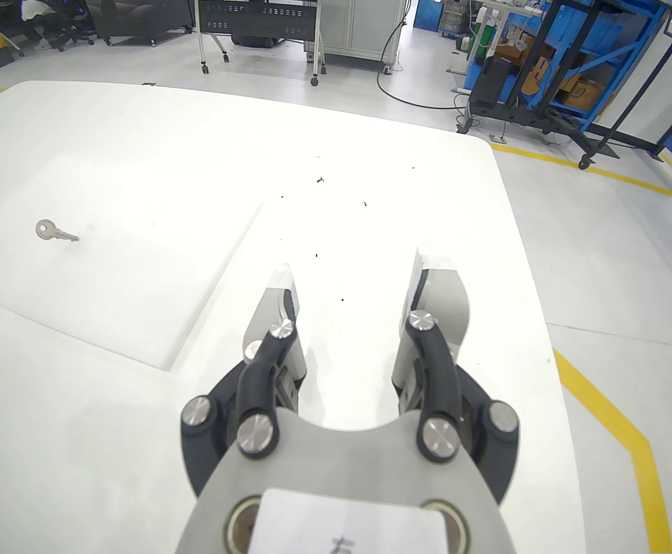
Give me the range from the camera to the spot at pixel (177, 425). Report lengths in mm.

It's roughly 163 millimetres from the lens.

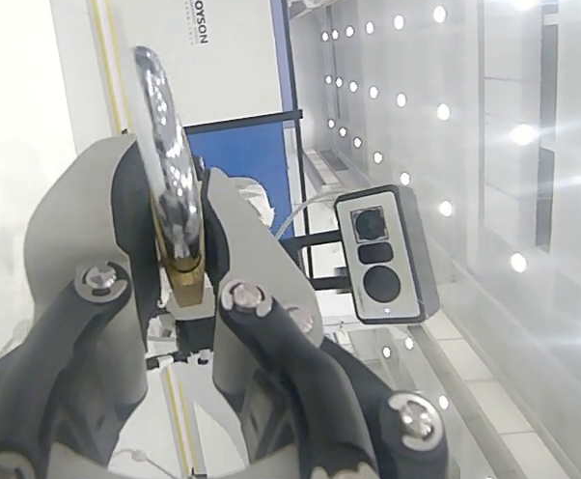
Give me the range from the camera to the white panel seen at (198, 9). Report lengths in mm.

It's roughly 2630 millimetres from the lens.

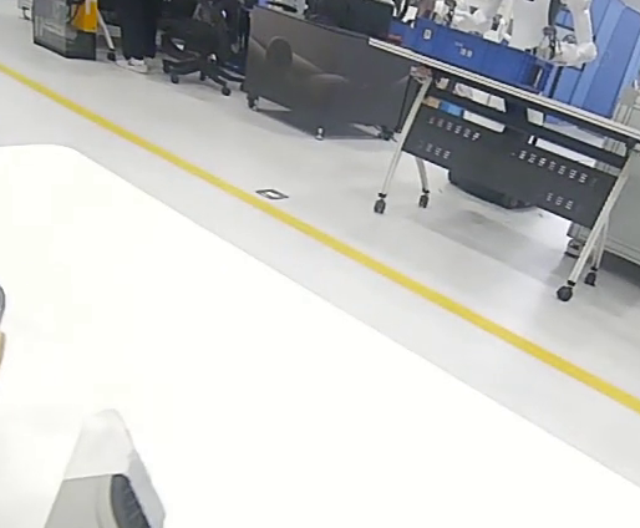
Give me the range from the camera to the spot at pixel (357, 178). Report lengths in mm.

It's roughly 3670 millimetres from the lens.

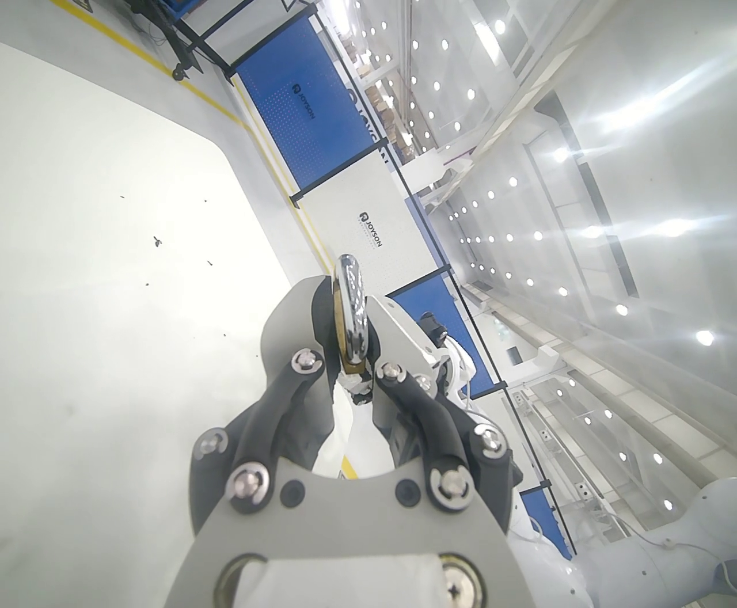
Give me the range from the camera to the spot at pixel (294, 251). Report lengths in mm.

It's roughly 2496 millimetres from the lens.

